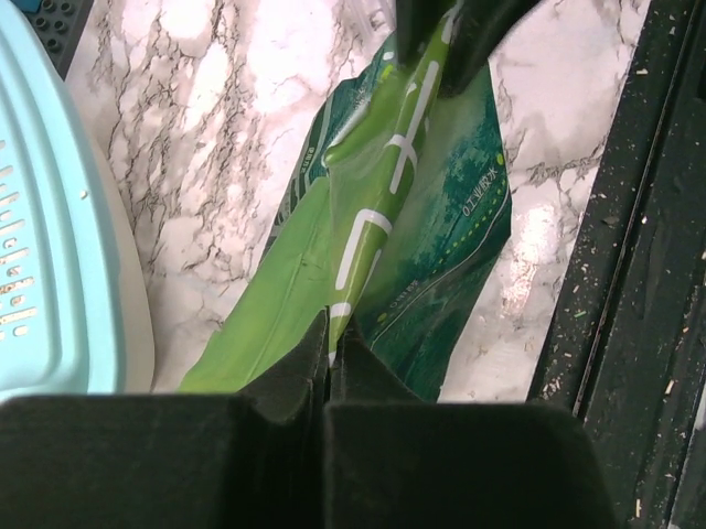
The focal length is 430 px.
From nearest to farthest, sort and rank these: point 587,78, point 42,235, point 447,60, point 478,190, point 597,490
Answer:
1. point 597,490
2. point 447,60
3. point 478,190
4. point 42,235
5. point 587,78

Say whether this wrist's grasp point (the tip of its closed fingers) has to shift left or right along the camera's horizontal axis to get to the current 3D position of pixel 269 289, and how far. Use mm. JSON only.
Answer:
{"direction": "left", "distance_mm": 29}

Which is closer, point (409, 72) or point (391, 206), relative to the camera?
point (391, 206)

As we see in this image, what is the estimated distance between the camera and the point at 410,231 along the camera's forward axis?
163mm

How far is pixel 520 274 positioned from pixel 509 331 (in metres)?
0.038

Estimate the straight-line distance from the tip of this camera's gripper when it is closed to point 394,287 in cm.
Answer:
2.7

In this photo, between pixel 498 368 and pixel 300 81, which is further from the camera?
pixel 300 81

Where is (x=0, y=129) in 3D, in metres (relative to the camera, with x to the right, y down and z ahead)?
(-0.176, -0.070, 0.212)

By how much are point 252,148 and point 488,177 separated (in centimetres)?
19.6

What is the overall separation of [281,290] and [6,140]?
165mm

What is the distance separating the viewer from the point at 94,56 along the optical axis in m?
0.341

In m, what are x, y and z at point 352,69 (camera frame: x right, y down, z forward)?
(-0.003, -0.149, 0.321)

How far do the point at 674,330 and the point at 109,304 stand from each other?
0.332 m

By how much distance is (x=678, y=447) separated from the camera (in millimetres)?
262

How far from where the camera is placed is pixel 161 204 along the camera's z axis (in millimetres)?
315

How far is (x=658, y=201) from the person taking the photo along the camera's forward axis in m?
0.291

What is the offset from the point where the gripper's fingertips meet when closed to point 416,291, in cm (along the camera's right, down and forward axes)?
(3.0, -1.0, 2.3)

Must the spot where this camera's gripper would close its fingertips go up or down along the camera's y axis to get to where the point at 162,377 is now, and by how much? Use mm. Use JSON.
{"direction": "down", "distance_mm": 55}

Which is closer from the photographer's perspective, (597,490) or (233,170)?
(597,490)

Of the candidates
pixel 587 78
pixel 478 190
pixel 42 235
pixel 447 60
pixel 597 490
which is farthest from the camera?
pixel 587 78

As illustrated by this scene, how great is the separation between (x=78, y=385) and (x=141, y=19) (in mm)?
297

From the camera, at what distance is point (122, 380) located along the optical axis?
0.681ft

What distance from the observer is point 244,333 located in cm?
17.3

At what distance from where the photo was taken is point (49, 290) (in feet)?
0.651

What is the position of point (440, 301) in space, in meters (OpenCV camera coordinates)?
(0.037, 0.014, 0.191)

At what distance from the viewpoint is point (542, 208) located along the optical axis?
0.963ft

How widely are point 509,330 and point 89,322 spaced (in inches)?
9.48
